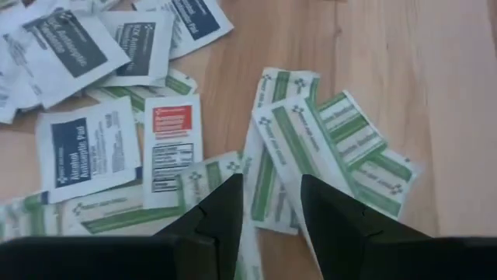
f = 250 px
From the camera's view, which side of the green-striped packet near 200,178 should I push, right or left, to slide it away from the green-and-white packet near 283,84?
Right
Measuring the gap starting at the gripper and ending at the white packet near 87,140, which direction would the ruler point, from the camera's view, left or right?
Left
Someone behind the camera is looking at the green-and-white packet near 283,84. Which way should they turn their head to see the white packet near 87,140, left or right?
Left
